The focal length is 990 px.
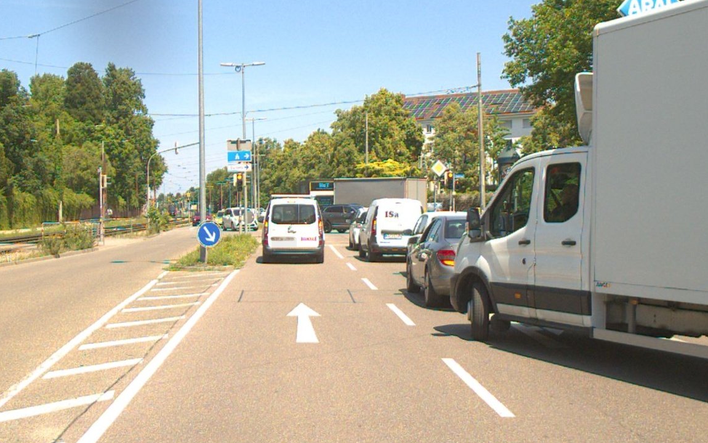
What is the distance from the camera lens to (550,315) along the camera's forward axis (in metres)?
10.9

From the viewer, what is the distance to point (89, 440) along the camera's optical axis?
6412mm

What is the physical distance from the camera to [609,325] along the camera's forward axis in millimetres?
10286

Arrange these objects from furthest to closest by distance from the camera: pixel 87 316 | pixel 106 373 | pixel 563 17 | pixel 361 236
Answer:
pixel 563 17 → pixel 361 236 → pixel 87 316 → pixel 106 373

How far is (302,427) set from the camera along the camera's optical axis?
6.97m

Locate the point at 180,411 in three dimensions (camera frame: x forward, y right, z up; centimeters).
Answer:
(745, -131, -137)

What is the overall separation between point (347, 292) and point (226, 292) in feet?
7.70

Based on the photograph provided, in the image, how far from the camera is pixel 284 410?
24.9 ft

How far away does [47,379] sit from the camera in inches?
348

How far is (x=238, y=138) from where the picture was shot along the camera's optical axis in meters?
49.2

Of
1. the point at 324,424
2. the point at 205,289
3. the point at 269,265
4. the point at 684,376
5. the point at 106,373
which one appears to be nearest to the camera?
the point at 324,424

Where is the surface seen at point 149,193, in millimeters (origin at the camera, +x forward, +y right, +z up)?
(75211, -15615, 1998)

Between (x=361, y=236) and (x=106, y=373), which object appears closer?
(x=106, y=373)

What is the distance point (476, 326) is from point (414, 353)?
1.41 m

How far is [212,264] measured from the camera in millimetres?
25146

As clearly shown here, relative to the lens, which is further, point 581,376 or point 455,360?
point 455,360

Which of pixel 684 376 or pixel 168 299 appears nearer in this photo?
pixel 684 376

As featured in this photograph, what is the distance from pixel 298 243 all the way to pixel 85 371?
60.5 feet

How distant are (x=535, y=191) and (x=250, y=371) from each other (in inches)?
148

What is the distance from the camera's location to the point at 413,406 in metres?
7.91

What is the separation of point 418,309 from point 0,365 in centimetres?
746

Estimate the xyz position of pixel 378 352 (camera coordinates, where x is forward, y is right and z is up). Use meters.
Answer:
(10.79, 0.27, -1.35)

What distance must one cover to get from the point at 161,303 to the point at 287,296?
2445 millimetres
